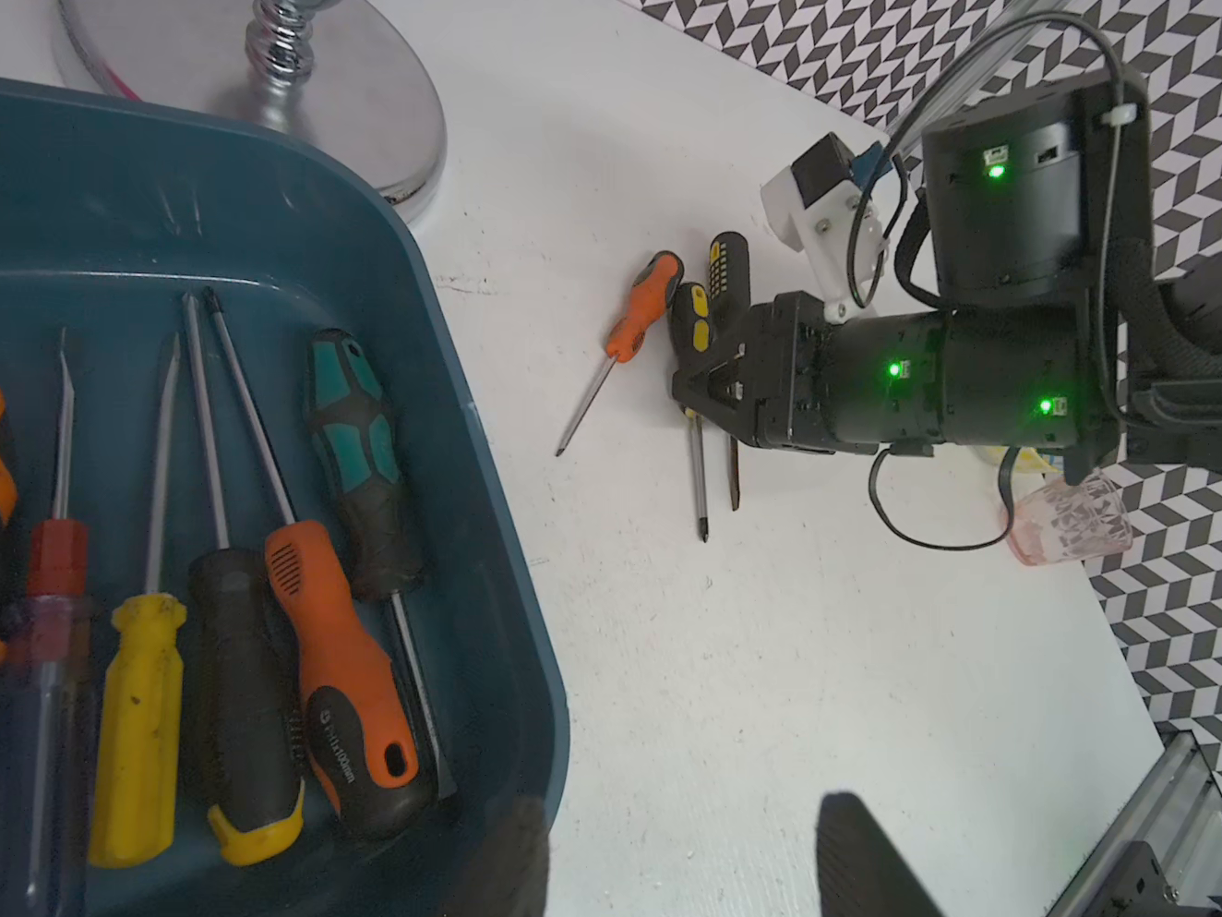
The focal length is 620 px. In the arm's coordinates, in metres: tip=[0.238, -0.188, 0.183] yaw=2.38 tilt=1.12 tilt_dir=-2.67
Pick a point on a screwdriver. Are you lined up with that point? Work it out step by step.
Screwdriver: pixel (652, 286)
Spot straight below the gripper: (396, 831)
Gap right in the image ≈ 0.098 m
Gap up in the image ≈ 0.272 m
Image right, in the arm's axes = (cos(yaw), sin(yaw)) = (cos(2.38), sin(2.38)) = (-0.724, 0.690)
Image up, in the arm's axes = (-sin(yaw), cos(yaw)) = (-0.690, -0.724)
Move = gap right * image right + gap up * image up = 0.098 * (-0.724, 0.690) + 0.272 * (-0.690, -0.724) = (-0.259, -0.129) m
Target = tip + move = (0.238, -0.188) + (-0.259, -0.129) = (-0.021, -0.317) m
Distance to move = sqrt((-0.259)^2 + (-0.129)^2) = 0.289 m
Lined up (within 0.02 m)? 0.289 >= 0.02, so no
